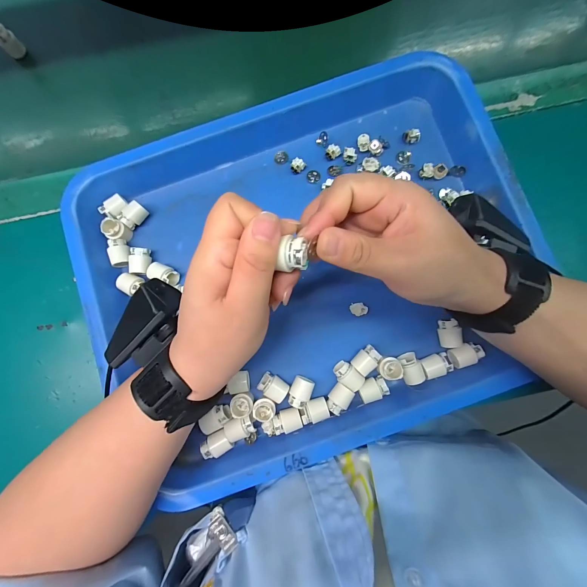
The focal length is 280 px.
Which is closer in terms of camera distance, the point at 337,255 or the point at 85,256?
the point at 337,255

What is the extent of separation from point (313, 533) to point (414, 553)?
63mm

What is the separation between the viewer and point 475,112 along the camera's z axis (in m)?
0.28

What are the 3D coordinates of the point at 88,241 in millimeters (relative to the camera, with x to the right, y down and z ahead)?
(-208, -53, 281)

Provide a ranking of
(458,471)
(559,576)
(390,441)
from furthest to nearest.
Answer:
(390,441)
(458,471)
(559,576)

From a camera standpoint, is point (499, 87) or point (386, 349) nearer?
point (386, 349)

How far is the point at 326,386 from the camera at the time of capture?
275mm

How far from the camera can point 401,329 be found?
0.921 ft

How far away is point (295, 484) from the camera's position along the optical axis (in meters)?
0.23

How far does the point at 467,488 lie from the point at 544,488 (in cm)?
4.4

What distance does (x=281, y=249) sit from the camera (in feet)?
0.50

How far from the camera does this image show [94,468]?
7.18 inches

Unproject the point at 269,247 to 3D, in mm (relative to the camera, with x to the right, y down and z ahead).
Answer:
(-12, -24, 146)

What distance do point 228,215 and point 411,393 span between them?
0.24 metres

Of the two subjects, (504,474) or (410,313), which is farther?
(410,313)

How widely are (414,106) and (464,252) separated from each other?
0.24 metres

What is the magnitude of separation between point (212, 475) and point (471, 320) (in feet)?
0.83

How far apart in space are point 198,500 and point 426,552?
178mm

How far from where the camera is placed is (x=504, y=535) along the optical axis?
16.1 cm

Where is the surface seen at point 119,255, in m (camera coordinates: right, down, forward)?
(-0.182, -0.039, 0.290)

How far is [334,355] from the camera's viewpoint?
0.924 ft

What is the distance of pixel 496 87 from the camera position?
330 mm

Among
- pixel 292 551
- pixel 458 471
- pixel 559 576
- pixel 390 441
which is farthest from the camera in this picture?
pixel 390 441
